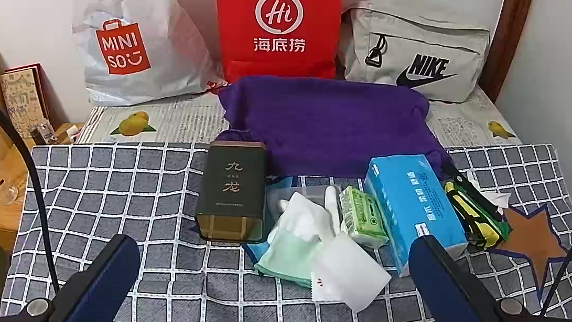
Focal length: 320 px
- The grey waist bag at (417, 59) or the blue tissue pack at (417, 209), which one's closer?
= blue tissue pack
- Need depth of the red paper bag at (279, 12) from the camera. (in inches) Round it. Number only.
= 21
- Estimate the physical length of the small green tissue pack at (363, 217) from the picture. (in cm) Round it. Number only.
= 8
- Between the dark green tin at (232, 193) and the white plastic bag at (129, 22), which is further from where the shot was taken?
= white plastic bag
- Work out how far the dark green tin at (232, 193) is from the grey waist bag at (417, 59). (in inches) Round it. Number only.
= 18
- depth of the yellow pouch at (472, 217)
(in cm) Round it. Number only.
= 35
